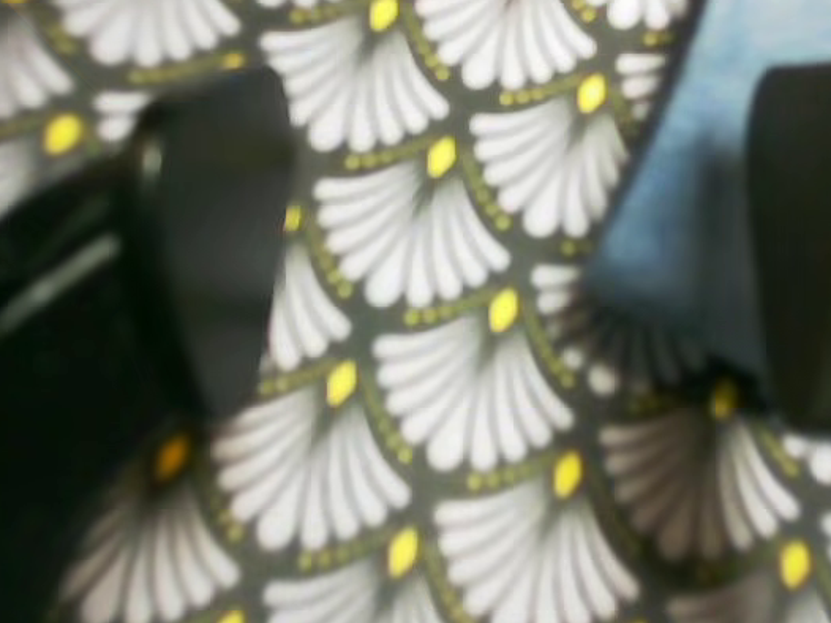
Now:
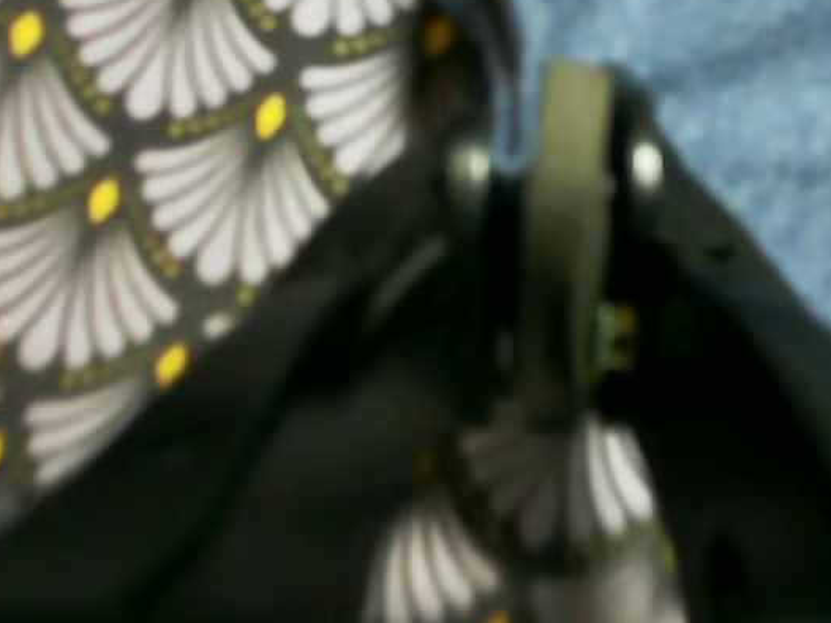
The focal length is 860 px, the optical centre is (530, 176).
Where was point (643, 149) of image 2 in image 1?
moved
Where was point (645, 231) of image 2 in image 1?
on the gripper
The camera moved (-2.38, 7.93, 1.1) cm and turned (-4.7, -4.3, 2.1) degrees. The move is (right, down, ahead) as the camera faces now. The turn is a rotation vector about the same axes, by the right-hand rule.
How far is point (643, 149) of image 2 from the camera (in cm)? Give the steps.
In image 1: it moved, so can't triangulate
Estimated depth ≈ 9.7 cm
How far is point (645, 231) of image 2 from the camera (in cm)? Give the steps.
In image 1: it moves with the camera, so can't triangulate
Estimated depth ≈ 9.1 cm
